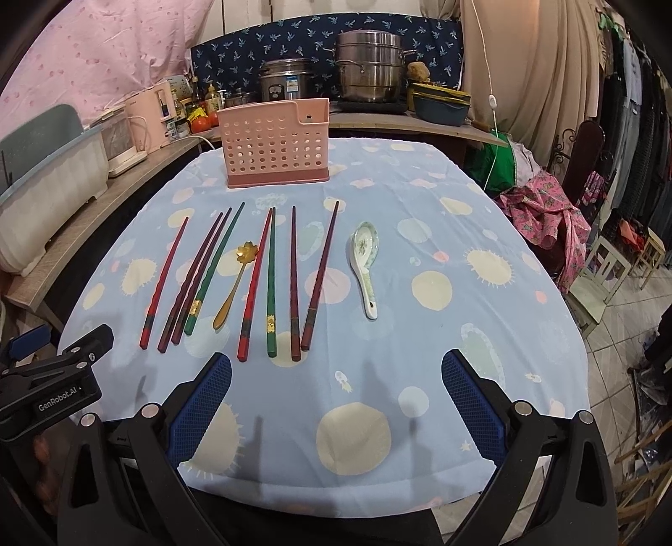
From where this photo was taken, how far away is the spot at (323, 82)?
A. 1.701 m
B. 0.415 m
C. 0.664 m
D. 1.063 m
D.
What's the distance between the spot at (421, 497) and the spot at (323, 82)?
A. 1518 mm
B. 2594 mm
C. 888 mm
A.
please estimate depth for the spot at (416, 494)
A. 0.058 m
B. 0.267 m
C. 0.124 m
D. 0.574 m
C.
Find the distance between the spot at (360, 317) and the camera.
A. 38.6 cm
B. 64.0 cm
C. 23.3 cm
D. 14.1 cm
C.
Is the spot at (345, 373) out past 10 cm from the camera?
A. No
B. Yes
B.
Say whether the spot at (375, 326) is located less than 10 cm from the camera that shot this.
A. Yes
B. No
B.
